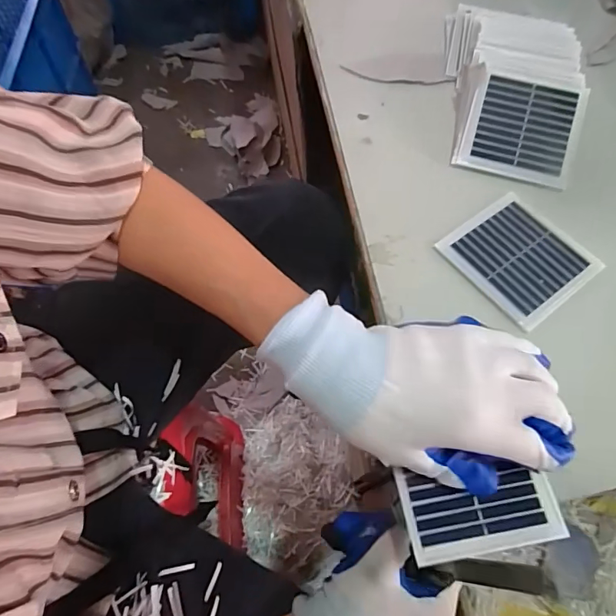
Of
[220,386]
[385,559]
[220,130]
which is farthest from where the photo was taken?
[220,130]

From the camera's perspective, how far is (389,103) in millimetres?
431

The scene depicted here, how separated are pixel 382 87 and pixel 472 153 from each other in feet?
0.378

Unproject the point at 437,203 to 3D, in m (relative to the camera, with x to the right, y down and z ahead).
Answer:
(0.110, -0.088, 0.378)

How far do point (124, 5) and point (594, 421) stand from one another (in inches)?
77.01

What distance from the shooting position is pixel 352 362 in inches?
9.40

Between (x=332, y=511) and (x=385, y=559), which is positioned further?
(x=332, y=511)

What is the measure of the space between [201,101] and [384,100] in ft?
4.328

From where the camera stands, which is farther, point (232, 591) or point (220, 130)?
point (220, 130)

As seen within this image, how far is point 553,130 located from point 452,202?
0.376ft

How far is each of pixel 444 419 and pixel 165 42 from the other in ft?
6.286

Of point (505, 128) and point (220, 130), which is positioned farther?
point (220, 130)

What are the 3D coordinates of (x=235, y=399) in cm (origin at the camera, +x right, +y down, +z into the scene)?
(-17.5, 22.0, 107.8)

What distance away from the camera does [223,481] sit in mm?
828

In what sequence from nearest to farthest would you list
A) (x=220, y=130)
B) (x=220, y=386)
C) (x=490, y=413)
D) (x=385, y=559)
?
(x=490, y=413), (x=385, y=559), (x=220, y=386), (x=220, y=130)

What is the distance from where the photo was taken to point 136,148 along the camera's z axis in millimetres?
271

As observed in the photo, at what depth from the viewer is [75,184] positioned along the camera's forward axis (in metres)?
0.254

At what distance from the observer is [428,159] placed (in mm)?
401

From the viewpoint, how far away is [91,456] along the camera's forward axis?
365 millimetres

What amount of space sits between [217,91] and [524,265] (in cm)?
152.2

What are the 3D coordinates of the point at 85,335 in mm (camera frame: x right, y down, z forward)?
(-213, 26, 428)

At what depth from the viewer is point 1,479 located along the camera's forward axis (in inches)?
9.11

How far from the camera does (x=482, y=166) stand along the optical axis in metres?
0.393
